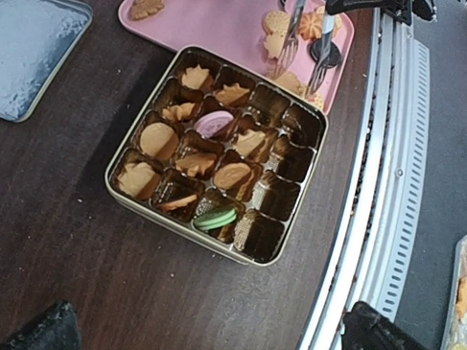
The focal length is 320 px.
Question: If a scanner read the photo column by column starting from the left, which would it reach first: the tan cookie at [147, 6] or the square silver metal lid?
A: the tan cookie
B: the square silver metal lid
Answer: B

Question: If I tell you to grab whichever is farther left in the image, which do you take, the tan cookie or the square silver metal lid?
A: the tan cookie
B: the square silver metal lid
Answer: B

